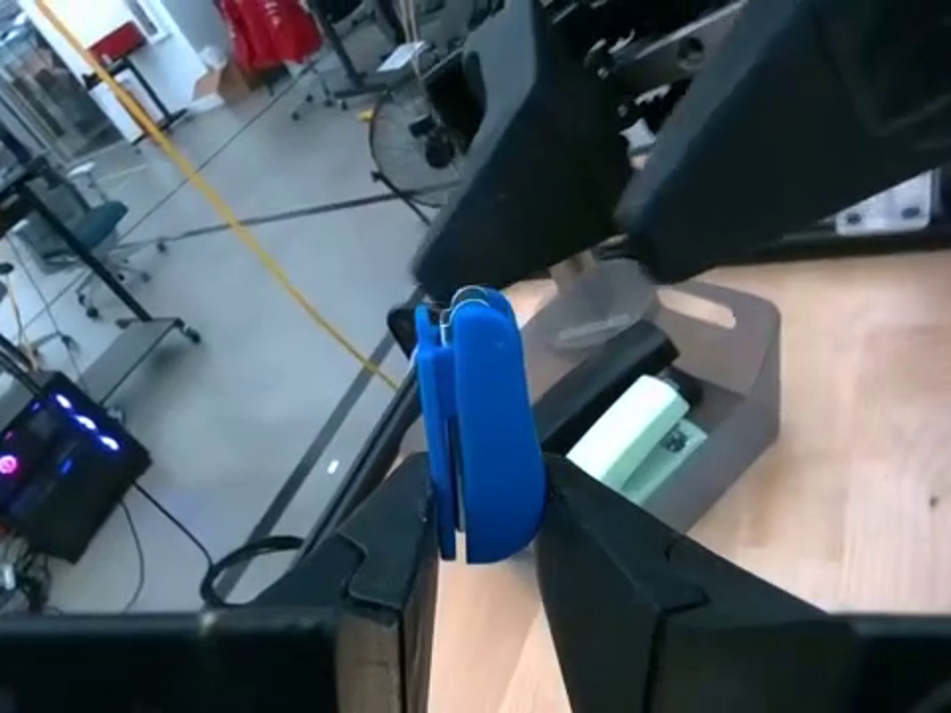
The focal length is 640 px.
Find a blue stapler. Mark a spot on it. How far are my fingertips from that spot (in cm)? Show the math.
Where the fingertips would meet: at (480, 475), depth ≈ 11.0 cm
Blue stapler: at (470, 369), depth ≈ 8.5 cm
Forward = object depth − fingertip depth = 8.5 − 11.0 = -2.5 cm
Right of the fingertips ≈ -0.4 cm
Down from the fingertips ≈ -1.8 cm
Total distance = √(forward² + right² + down²) = √((-2.5)² + (-0.4)² + (-1.8)²) = 3.1 cm
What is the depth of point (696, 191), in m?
0.08
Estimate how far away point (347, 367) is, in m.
2.25
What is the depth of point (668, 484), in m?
0.32
